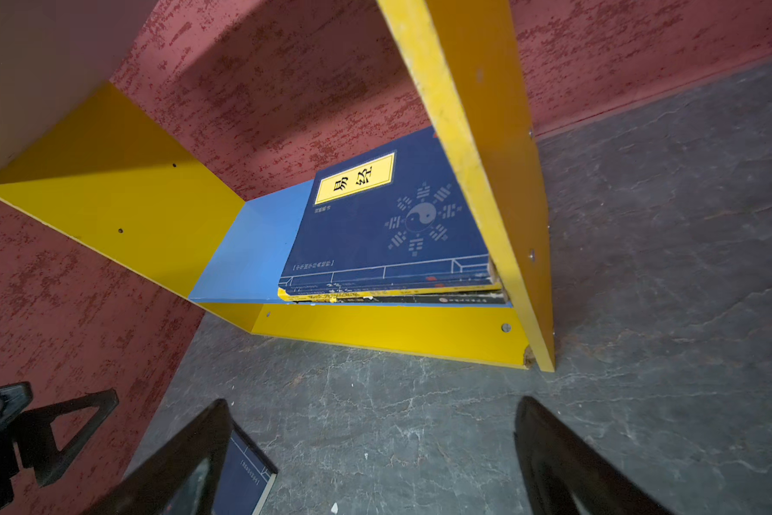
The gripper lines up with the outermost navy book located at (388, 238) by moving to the right.
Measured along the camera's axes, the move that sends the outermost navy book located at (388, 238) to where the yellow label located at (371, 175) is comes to 12 mm left, 56 mm up and 46 mm forward.
